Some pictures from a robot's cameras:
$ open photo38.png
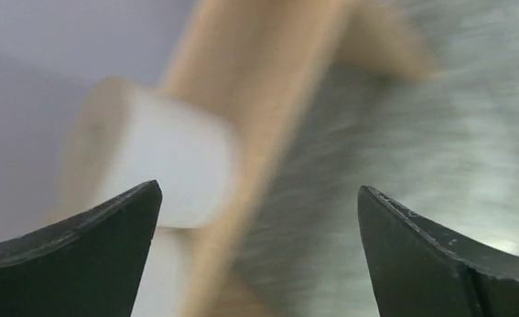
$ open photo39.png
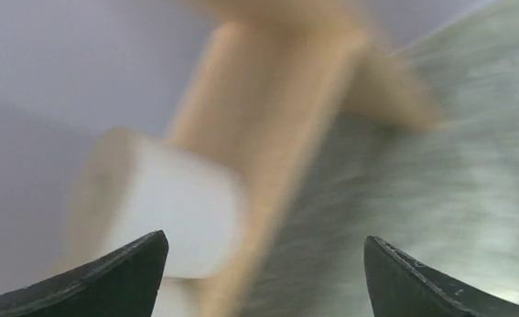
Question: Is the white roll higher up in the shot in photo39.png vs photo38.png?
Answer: No.

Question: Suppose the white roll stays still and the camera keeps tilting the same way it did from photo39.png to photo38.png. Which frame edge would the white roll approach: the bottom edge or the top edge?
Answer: The top edge.

